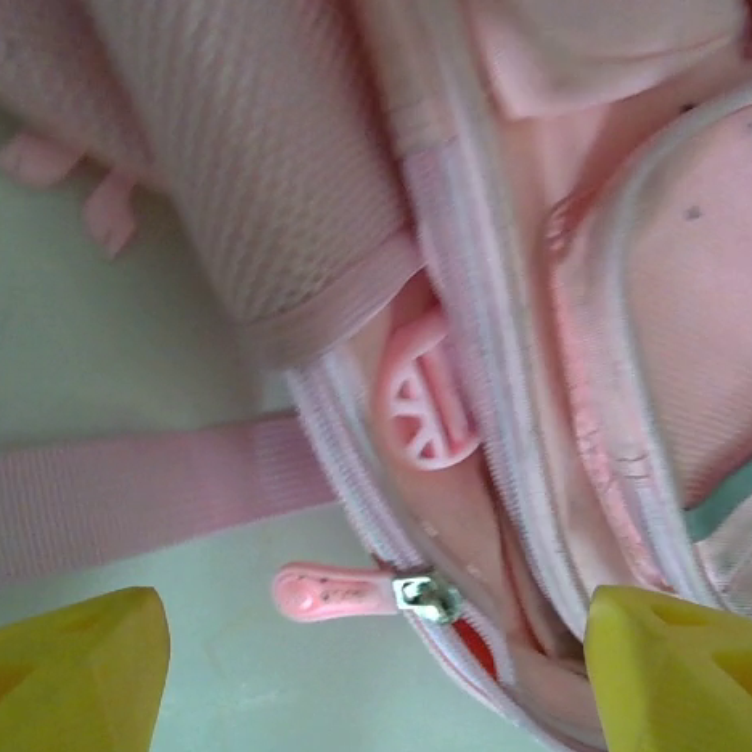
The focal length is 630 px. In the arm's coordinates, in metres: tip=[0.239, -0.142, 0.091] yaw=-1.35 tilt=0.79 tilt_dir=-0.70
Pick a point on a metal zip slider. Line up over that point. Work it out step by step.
Metal zip slider: pixel (320, 582)
Where the gripper would land: (185, 531)
Gap right in the image ≈ 0.025 m
Gap up in the image ≈ -0.013 m
Image right, in the arm's axes = (cos(yaw), sin(yaw)) = (cos(-1.35), sin(-1.35)) = (0.219, -0.976)
Image up, in the arm's axes = (-sin(yaw), cos(yaw)) = (0.976, 0.219)
Move = gap right * image right + gap up * image up = 0.025 * (0.219, -0.976) + (-0.013) * (0.976, 0.219) = (-0.007, -0.027) m
Goal = tip + move = (0.239, -0.142) + (-0.007, -0.027) = (0.232, -0.169) m
Length of the move = sqrt((-0.007)^2 + (-0.027)^2) = 0.028 m
Lined up already (within 0.02 m)? 0.028 >= 0.02, so no
